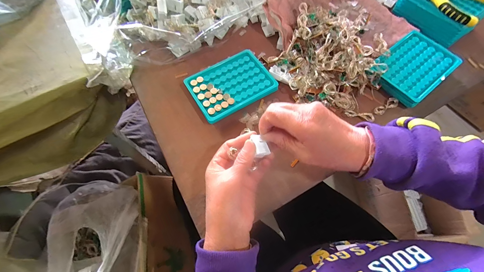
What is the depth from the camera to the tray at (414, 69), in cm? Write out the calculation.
Edge pixels: (387, 93), (440, 44)
True size across the view ≈ 12.3 cm
Size in the image = √((440 - 387)² + (93 - 44)²) = 72 px
Focal length ≈ 220 px
Depth = focal length × true size / size in the image = 220 × 12.3 / 72 = 37.6 cm
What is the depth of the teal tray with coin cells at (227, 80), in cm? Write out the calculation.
Edge pixels: (196, 103), (265, 67)
True size across the view ≈ 13.2 cm
Size in the image = √((265 - 196)² + (103 - 67)²) = 78 px
Depth = focal length × true size / size in the image = 220 × 13.2 / 78 = 37.2 cm
